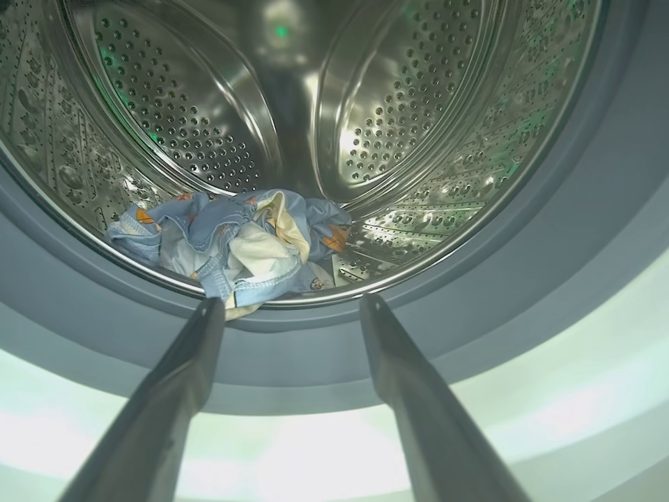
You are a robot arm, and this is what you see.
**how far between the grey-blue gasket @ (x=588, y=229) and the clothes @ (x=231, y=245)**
21.1 cm

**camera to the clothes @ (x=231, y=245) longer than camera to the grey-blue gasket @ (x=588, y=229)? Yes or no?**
yes

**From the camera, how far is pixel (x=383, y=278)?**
23.9 cm

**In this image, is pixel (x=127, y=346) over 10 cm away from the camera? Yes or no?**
yes

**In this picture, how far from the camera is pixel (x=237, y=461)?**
21.0 cm

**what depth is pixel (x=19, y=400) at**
15.3 cm

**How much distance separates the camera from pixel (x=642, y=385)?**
18.1 cm

